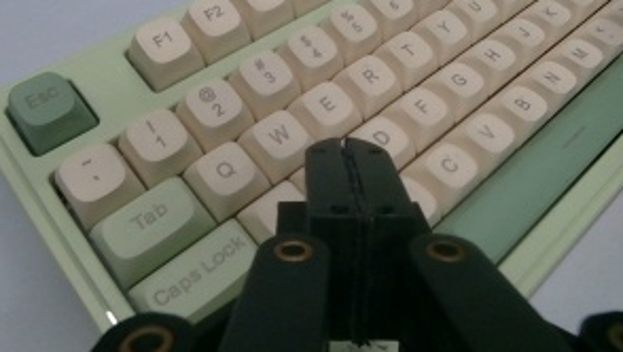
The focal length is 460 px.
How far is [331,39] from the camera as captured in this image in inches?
5.99

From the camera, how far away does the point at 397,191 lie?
0.081m

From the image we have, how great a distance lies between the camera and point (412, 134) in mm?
140

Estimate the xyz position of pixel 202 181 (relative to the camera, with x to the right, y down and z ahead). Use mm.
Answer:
(-29, 1, 121)

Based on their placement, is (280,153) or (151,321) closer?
(151,321)

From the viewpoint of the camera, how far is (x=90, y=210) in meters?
0.114

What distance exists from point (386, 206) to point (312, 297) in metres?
0.023

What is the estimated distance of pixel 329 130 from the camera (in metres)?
0.136

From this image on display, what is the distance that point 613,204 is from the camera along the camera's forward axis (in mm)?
170

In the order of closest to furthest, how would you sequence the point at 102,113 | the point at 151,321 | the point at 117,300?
the point at 151,321 < the point at 117,300 < the point at 102,113

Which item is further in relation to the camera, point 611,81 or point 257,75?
point 611,81

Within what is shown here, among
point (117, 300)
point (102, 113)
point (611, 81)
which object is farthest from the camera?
point (611, 81)

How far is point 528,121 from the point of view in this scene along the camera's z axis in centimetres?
14.6

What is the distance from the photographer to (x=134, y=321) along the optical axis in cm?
6.2

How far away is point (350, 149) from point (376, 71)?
0.210 feet

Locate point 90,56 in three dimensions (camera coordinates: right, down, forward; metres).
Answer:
(-0.069, -0.037, 0.139)

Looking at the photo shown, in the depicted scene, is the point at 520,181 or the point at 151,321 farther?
the point at 520,181

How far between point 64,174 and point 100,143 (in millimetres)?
12

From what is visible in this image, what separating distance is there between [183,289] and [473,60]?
11.9 centimetres

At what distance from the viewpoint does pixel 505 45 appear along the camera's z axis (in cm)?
16.4

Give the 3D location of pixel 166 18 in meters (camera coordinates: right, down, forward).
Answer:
(-0.045, -0.049, 0.138)

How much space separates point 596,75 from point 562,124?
38 millimetres
